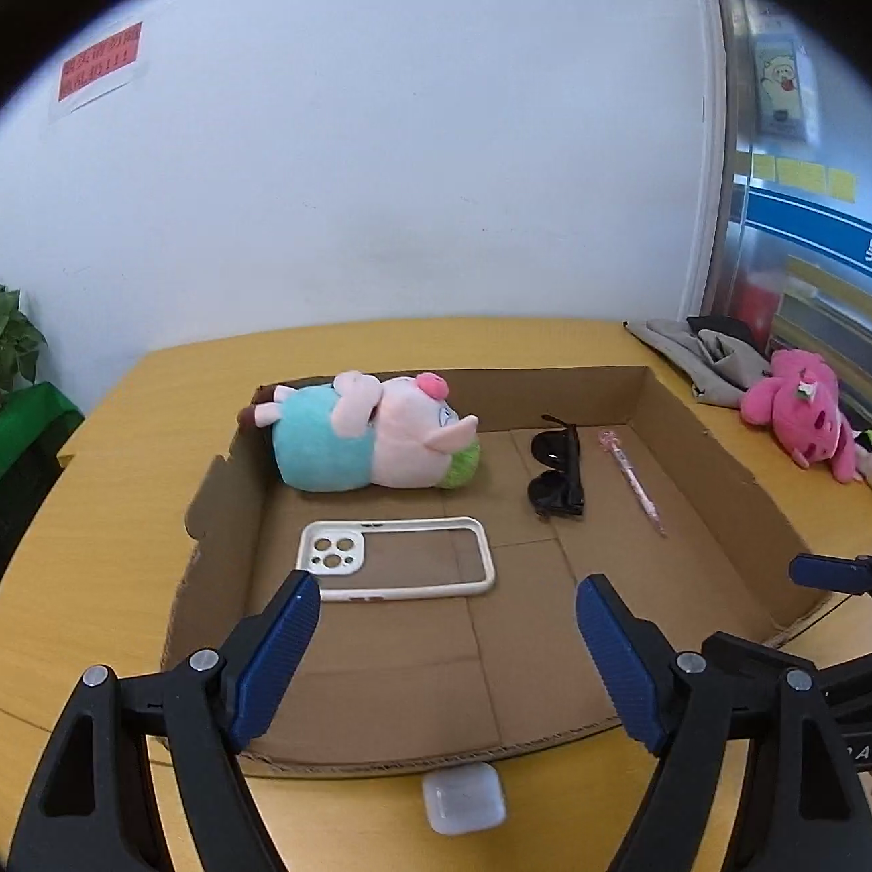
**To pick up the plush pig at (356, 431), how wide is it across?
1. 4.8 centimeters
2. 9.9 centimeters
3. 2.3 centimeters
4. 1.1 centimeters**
2.

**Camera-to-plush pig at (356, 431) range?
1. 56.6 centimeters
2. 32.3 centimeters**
2.

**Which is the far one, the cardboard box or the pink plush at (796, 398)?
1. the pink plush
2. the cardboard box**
1.

